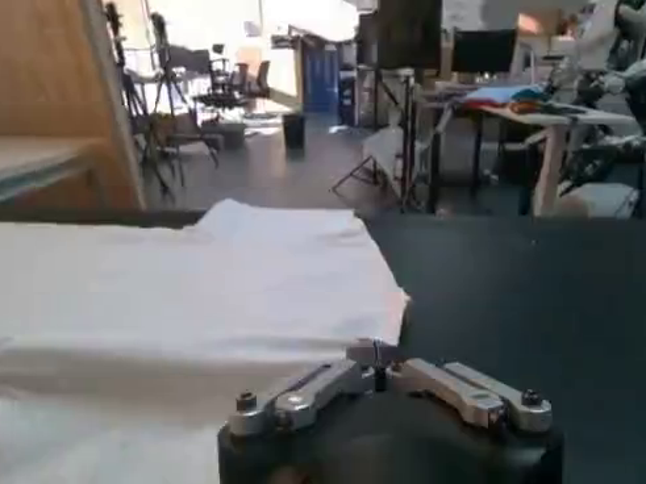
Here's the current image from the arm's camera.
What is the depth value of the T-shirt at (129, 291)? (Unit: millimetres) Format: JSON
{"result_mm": 393}
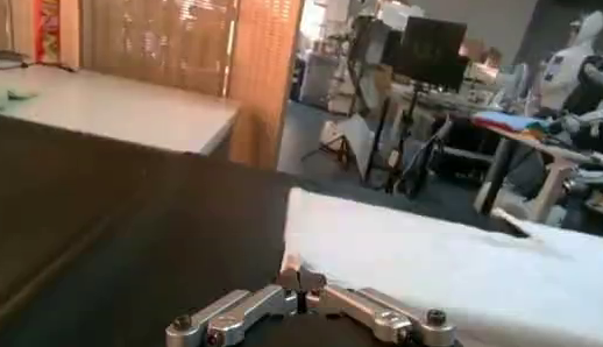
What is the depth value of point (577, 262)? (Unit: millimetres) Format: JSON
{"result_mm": 509}
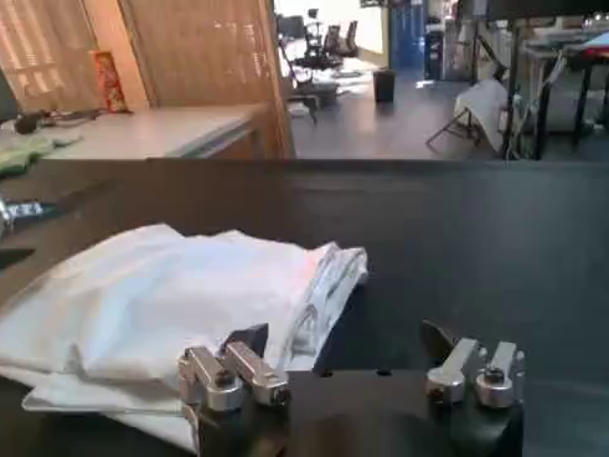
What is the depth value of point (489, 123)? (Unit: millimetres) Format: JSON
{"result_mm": 3318}
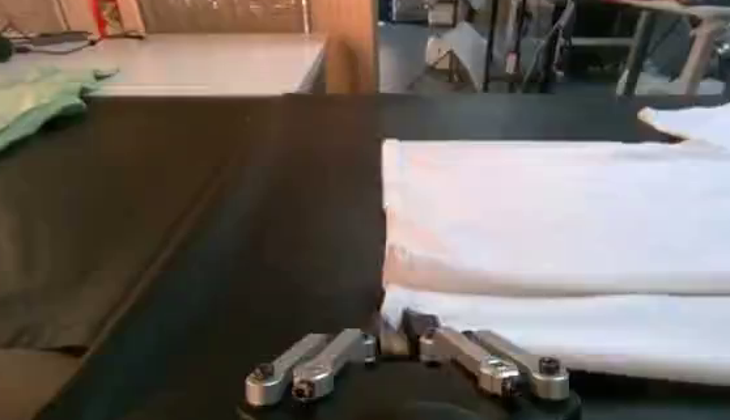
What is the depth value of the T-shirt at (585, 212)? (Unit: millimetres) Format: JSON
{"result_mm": 378}
